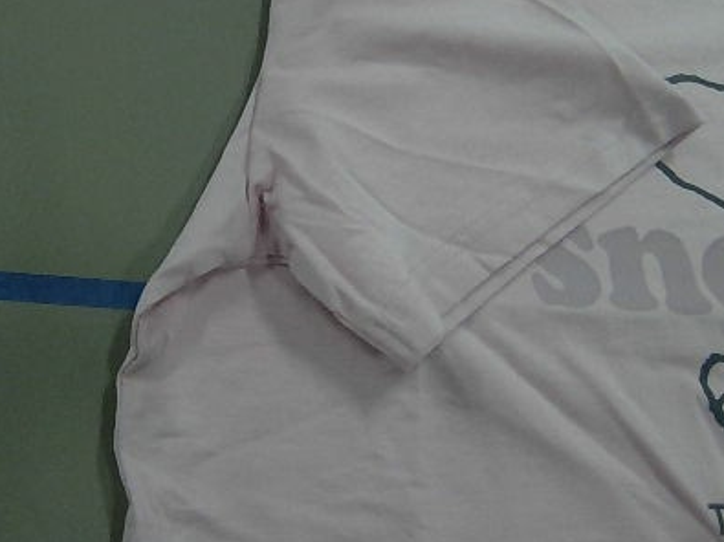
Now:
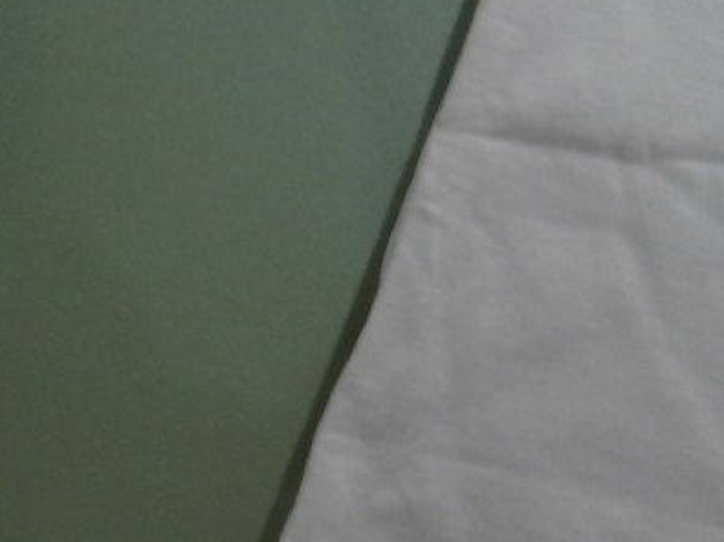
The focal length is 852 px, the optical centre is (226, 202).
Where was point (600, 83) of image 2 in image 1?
out of view
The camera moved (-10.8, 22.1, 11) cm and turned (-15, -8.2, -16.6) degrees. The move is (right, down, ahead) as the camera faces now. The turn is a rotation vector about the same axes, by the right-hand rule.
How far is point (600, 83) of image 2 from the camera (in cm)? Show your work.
Same point in image 1: out of view, so can't triangulate
Depth ~ 15.8 cm
